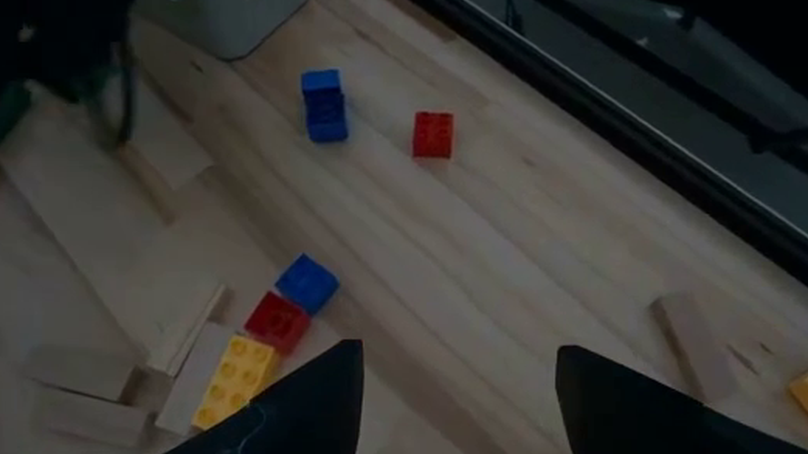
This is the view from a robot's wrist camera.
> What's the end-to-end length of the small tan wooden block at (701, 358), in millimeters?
77mm
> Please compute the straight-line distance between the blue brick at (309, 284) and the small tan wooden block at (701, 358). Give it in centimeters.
27.6cm
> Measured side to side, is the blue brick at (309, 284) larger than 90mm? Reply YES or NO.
NO
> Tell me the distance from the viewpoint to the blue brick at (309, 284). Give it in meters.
0.359m
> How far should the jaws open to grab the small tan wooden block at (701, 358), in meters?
0.029m
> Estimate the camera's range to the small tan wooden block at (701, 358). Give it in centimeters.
34.0cm
